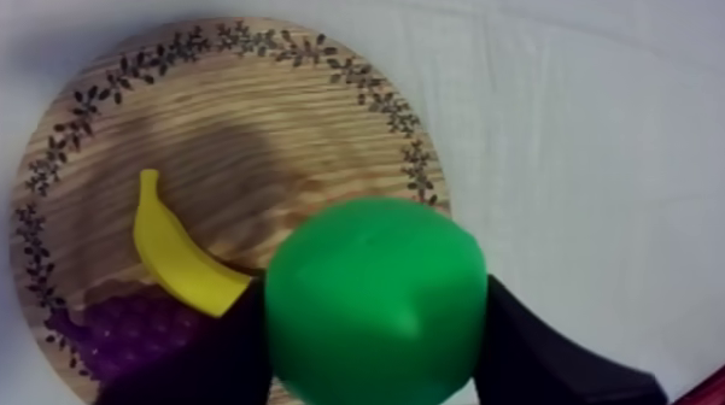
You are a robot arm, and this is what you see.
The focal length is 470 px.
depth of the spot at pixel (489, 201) 39.1 cm
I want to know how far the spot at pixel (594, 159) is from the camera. 43.5 cm
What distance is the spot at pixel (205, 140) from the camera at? 30.3 cm
